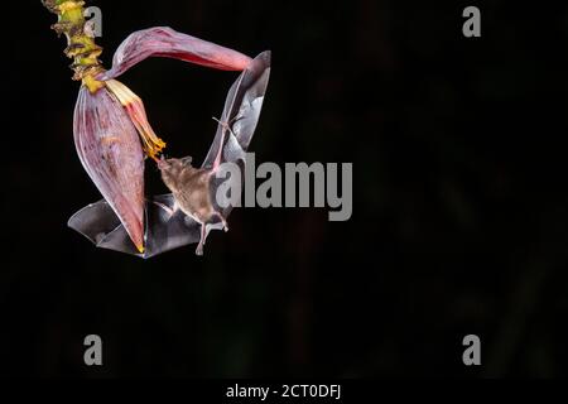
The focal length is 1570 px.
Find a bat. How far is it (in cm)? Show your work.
Position in the image: (189, 184)
Edge pixels: (121, 250), (268, 51)
Span in pixels = sqrt((268 - 121)^2 + (250 - 51)^2) = 247 px
Physical span: about 17.5 cm
Depth = focal length * physical span / span in pixels = 1570 * 17.5 / 247 = 111.2 cm
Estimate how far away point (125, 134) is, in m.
1.07
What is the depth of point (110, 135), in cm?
106.8
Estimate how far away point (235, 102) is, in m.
1.08
